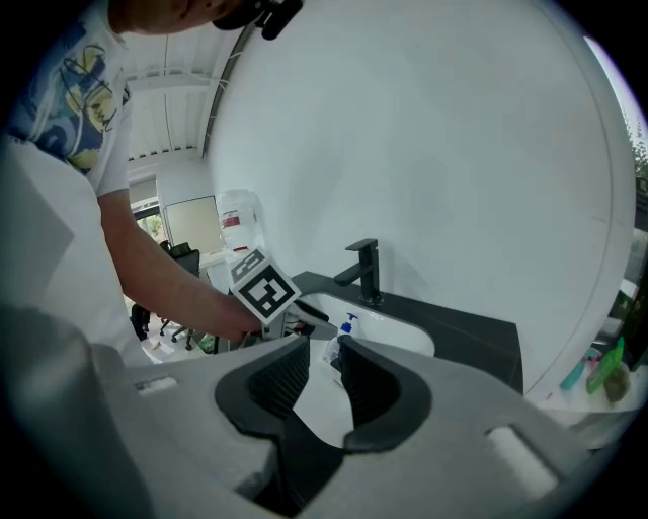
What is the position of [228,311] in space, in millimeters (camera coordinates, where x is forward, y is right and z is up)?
(186, -135, -73)

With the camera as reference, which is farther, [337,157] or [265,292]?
[337,157]

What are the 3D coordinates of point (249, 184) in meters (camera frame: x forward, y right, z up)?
(0.977, -0.549, 0.538)

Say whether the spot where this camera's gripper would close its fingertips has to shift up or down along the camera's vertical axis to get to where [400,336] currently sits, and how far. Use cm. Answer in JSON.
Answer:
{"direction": "down", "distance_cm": 13.7}

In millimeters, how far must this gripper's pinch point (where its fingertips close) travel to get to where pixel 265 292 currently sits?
102

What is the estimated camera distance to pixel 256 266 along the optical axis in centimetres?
18.1

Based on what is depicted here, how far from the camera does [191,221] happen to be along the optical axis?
2.139 m

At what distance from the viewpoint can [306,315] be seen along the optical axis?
0.781 feet

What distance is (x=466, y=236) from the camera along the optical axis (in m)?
0.268

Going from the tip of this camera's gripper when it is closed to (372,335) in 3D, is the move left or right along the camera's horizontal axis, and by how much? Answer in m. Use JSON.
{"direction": "right", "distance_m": 0.136}

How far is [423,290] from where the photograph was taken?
1.232 feet

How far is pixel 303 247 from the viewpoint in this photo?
727mm

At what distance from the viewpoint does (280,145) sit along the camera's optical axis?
0.609 meters

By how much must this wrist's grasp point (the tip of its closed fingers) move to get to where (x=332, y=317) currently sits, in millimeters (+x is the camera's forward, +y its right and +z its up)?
(393, 31, -146)

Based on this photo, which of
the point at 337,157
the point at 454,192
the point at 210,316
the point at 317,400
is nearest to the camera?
the point at 210,316

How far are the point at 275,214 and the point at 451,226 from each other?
2.609 ft

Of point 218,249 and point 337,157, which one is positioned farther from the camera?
point 218,249

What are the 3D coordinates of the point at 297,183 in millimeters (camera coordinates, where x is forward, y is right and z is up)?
(616, -122, 326)

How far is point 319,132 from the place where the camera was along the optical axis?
0.449m

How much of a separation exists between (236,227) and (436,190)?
1.048m

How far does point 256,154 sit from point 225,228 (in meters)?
0.520

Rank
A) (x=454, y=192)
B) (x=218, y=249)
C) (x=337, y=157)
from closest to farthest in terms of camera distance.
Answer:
(x=454, y=192), (x=337, y=157), (x=218, y=249)

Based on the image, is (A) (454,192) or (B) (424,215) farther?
(B) (424,215)

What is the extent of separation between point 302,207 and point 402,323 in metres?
0.569

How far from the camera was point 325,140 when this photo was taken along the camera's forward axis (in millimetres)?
445

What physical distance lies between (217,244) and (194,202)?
898mm

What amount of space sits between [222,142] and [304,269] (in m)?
1.808
